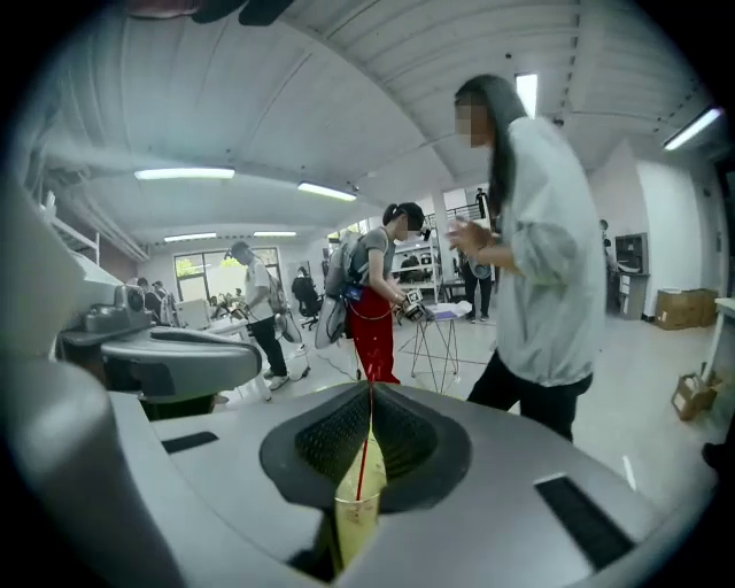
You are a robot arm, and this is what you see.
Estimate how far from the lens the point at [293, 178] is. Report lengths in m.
2.60 m.
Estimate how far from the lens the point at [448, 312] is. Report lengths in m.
1.23 m.
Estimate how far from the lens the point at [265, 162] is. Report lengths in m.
2.11 m.
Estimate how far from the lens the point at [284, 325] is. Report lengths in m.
2.02 m.
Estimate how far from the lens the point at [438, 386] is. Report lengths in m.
1.48 m.
